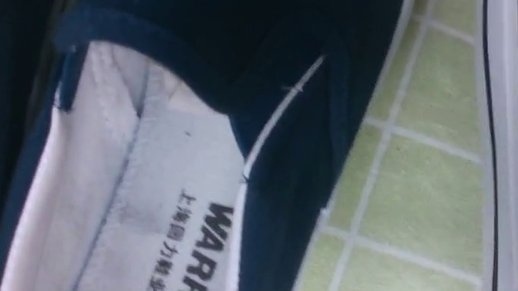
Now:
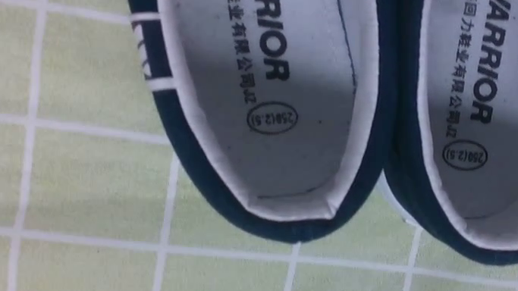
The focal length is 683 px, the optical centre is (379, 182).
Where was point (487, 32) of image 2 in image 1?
[193, 261]
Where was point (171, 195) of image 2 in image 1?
out of view
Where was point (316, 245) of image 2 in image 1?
out of view
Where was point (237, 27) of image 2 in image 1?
out of view
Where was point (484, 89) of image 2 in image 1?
out of view
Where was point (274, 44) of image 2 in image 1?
out of view
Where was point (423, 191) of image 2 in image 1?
out of view
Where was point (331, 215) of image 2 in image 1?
out of view
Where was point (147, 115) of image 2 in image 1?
out of view
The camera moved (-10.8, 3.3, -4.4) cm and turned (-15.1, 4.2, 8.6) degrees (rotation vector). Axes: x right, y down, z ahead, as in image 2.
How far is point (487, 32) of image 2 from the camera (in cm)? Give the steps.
Match in image 1: (193, 261)
Lens distortion: small
Corrected for the turn = (193, 261) rotated by (15.1, -4.2, -8.6) degrees = (139, 112)
Disparity in x = 139 − 487 = -348 px
Pixels from centre = 139 − 379 = -240 px
Depth = (focal length × move right − pixels from centre × move ahead) / disparity = (683 × (-10.8) − (-240) × (-4.4)) / (-348) = (-7376.4 − 1056) / (-348) = -8432.4 / (-348) = 24.2 cm
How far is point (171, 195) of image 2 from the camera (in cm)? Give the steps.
Match in image 1: out of view, so can't triangulate
Depth ≈ 25.1 cm
